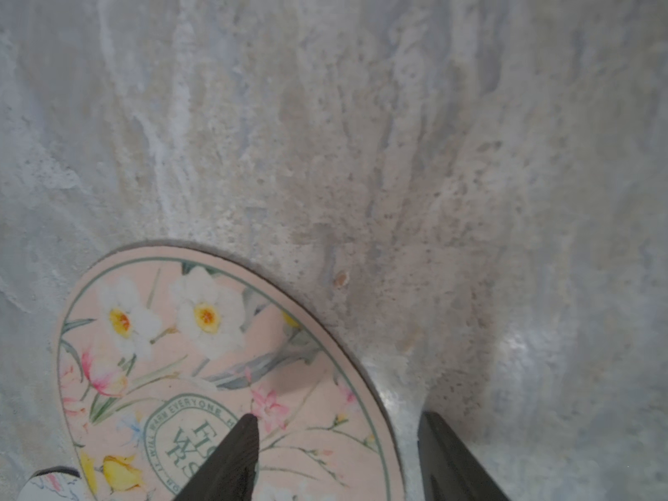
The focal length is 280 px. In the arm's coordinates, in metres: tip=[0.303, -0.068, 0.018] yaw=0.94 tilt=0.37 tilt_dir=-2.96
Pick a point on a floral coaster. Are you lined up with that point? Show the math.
Floral coaster: pixel (192, 369)
Going straight down, the gripper lands at: (347, 405)
Offset right in the picture ≈ -0.068 m
Offset up in the picture ≈ 0.002 m
Picture right, in the arm's axes = (cos(yaw), sin(yaw)) = (cos(0.94), sin(0.94)) = (0.590, 0.808)
Picture up, in the arm's axes = (-sin(yaw), cos(yaw)) = (-0.808, 0.590)
Move = offset right × picture right + offset up × picture up = -0.068 × (0.590, 0.808) + 0.002 × (-0.808, 0.590) = (-0.042, -0.054) m
New position = tip + move = (0.303, -0.068) + (-0.042, -0.054) = (0.261, -0.122) m
Length of the move = √((-0.042)² + (-0.054)²) = 0.068 m
Lined up (within 0.02 m)? 0.068 ≥ 0.02, so no
